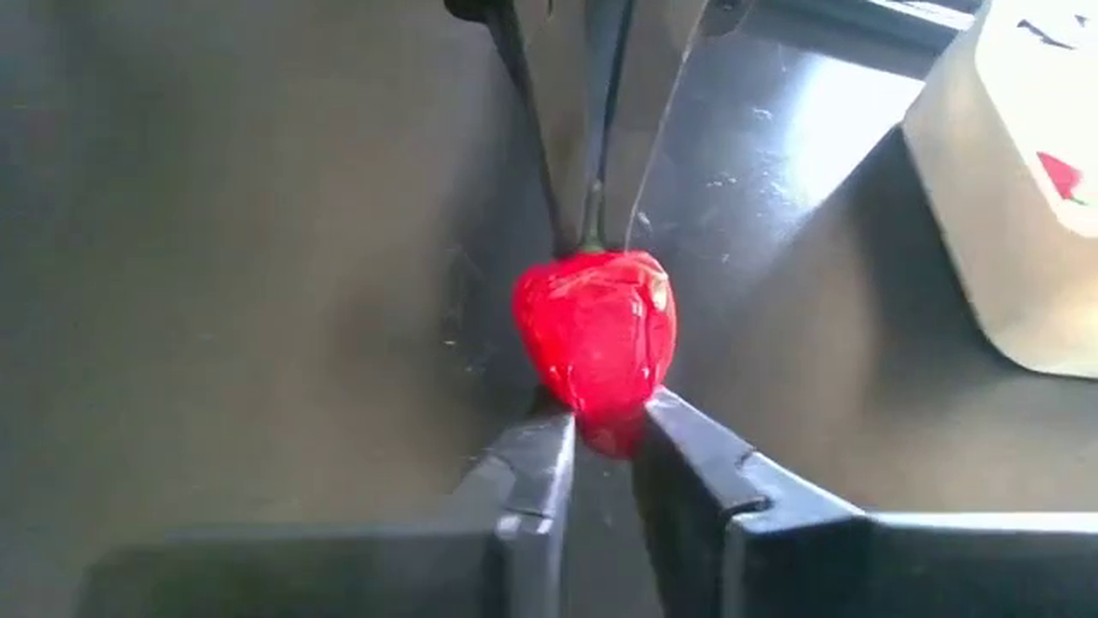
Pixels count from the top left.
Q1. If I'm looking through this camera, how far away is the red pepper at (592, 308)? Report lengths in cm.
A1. 9.6 centimeters

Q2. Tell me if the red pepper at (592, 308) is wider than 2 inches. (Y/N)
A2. N

